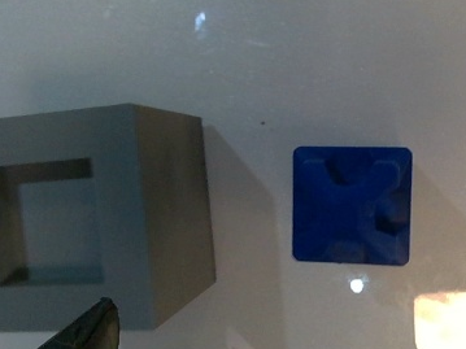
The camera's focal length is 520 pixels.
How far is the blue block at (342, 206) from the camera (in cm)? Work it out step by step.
True size ≈ 4.2 cm
Edges: (292, 206), (410, 206)
Size in the image = 410 - 292 = 118 px
Depth = focal length × true size / size in the image = 520 × 4.2 / 118 = 18.5 cm
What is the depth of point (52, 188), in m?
0.221
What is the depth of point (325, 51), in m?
0.260
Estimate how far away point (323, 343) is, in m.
0.273
